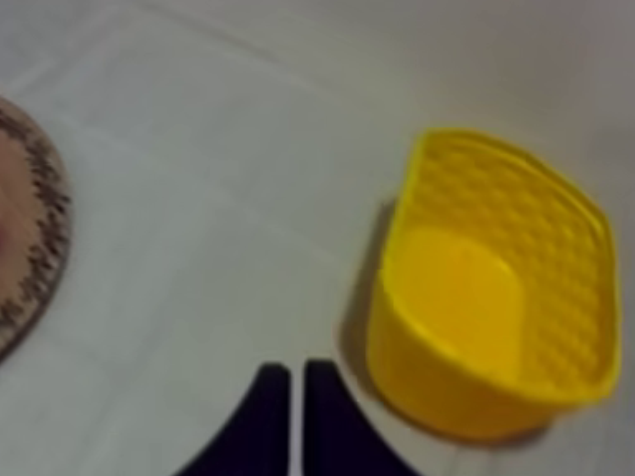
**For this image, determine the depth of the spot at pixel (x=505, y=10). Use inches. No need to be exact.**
That's 22 in.

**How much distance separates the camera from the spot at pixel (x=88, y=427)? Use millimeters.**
Estimated at 363 mm.

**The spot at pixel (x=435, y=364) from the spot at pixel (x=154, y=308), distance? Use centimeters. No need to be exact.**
19 cm

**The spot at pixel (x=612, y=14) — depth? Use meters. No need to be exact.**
About 0.51 m from the camera.

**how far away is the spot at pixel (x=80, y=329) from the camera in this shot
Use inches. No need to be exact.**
About 16 in from the camera.

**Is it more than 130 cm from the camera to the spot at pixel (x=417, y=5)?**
no

